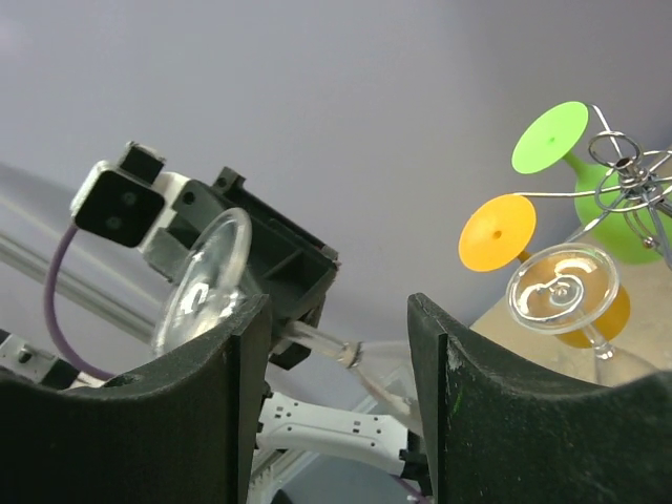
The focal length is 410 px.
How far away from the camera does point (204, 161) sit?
684 millimetres

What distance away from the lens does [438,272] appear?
79.2cm

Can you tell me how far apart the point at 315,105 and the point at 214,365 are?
2.052ft

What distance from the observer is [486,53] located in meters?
0.632

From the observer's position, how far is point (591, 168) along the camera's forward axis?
1.266ft

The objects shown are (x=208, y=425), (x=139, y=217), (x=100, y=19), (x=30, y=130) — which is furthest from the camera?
(x=30, y=130)

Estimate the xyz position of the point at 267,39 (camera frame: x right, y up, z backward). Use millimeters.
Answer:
(-113, 325, -610)

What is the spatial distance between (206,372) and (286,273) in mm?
133

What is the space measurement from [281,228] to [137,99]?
1.773 ft

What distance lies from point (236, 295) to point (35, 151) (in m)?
0.713

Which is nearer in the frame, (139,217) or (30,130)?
(139,217)

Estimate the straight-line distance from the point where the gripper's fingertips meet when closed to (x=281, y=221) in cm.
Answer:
11.9

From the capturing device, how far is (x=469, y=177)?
28.26 inches

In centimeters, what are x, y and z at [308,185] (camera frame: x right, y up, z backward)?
(-5.9, 12.3, -70.4)

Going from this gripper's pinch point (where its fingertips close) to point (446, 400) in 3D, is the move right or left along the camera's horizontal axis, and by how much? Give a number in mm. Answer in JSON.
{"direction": "right", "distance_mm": 25}

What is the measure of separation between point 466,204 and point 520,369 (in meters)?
0.694

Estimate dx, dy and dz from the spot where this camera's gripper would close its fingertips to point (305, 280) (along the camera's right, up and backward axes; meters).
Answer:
(-0.019, 0.003, -0.072)

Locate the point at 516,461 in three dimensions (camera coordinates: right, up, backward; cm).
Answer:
(2.6, -3.1, -6.1)

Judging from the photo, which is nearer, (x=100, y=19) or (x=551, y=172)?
(x=100, y=19)

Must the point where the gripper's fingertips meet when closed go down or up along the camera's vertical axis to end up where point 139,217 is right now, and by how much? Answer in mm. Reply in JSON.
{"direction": "up", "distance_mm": 40}

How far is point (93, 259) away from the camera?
0.756m

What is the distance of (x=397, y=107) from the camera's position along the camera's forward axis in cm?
65.7

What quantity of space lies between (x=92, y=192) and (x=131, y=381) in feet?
0.662

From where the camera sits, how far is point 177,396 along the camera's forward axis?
0.211ft

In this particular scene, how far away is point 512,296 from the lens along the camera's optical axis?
287 millimetres

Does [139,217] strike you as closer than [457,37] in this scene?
Yes

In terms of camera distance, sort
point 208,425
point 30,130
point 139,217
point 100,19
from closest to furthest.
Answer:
point 208,425 → point 139,217 → point 100,19 → point 30,130
